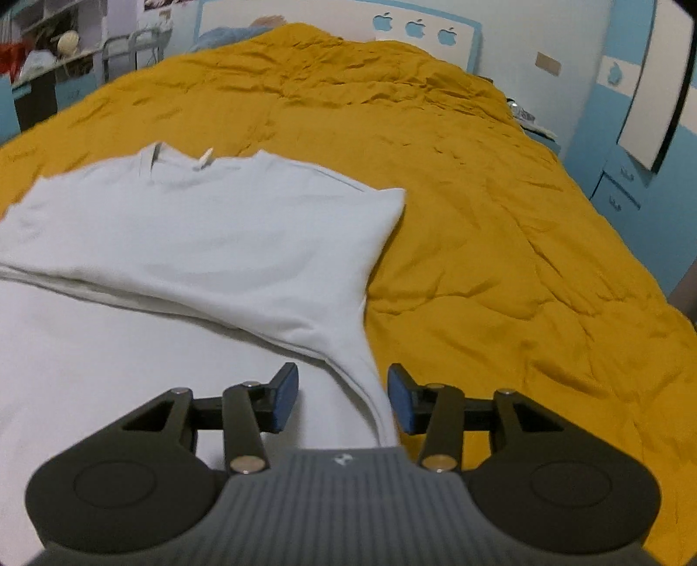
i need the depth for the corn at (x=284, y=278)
no corn in this image
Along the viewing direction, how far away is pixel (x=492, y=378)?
~0.180 m
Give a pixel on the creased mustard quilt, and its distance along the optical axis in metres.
(x=501, y=244), 0.291 m
